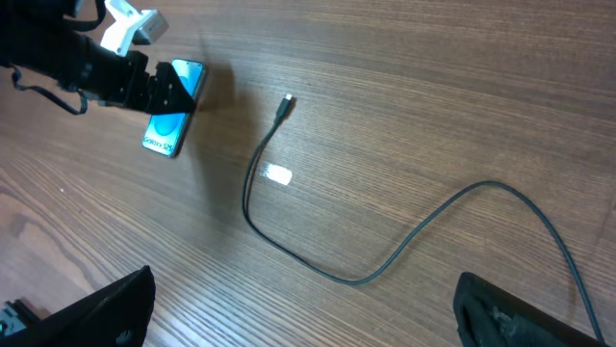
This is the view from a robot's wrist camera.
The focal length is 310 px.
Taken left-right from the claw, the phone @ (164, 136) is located 20.8cm to the left.
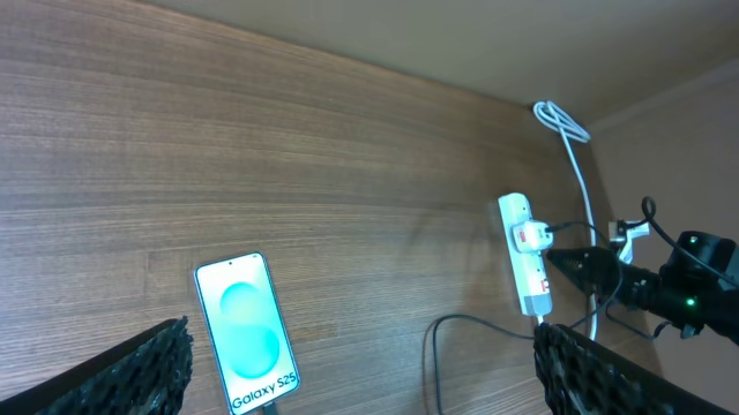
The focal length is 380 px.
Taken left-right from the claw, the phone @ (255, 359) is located 11.1cm to the left.
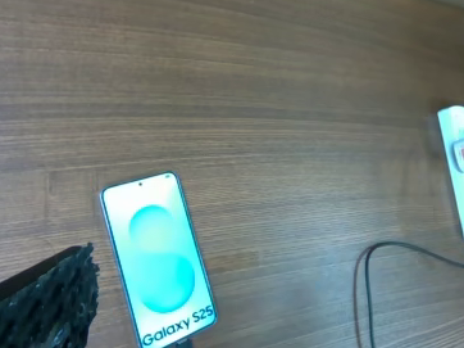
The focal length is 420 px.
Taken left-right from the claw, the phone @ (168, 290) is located 11.1cm to the left.
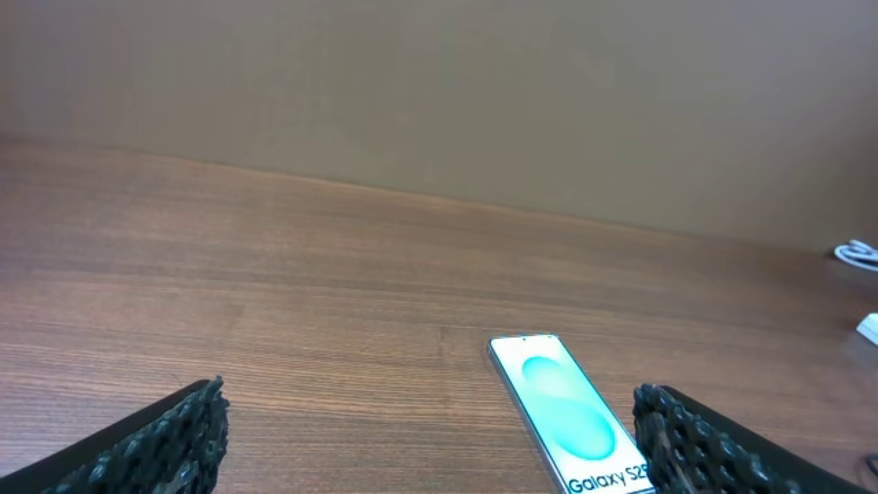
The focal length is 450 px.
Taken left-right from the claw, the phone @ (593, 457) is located 10.2cm to the right.
